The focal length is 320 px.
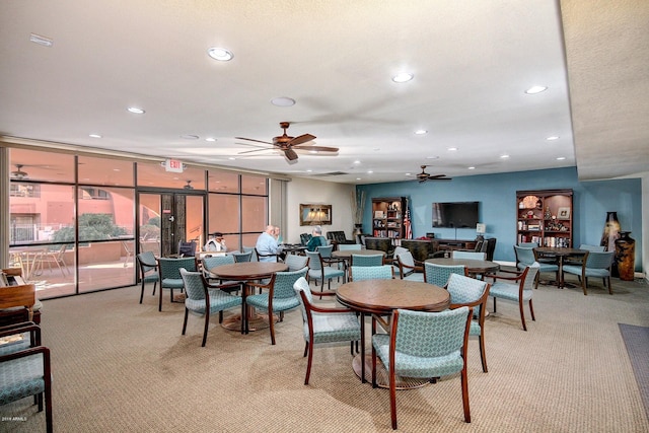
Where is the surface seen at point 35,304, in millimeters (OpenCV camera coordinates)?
(-2658, 813, 2986)

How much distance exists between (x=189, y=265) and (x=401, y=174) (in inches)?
284

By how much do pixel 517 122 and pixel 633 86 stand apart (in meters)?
2.04

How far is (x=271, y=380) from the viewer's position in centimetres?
296

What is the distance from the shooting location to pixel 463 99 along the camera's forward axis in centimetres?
357

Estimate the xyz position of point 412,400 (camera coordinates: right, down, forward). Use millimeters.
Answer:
(718, 1503, 2654)

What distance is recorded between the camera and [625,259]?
24.6ft

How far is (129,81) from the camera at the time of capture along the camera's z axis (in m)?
3.09

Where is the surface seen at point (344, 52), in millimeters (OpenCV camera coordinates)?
(153, -1272, 2510)

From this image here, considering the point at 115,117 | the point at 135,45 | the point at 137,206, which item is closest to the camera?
the point at 135,45

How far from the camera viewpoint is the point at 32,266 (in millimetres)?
6238

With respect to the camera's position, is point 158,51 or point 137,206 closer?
point 158,51

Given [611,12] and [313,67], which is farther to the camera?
[313,67]

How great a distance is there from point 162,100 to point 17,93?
140 centimetres

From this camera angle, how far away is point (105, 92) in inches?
132

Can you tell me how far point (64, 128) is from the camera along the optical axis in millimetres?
4707

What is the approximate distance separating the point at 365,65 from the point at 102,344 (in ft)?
13.8

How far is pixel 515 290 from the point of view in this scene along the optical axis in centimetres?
445

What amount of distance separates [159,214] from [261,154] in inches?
116

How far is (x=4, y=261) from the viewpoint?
518 centimetres

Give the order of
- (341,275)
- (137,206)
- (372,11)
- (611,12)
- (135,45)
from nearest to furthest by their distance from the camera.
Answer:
(611,12)
(372,11)
(135,45)
(341,275)
(137,206)

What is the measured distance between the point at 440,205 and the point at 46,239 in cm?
1049

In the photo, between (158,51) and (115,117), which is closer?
(158,51)
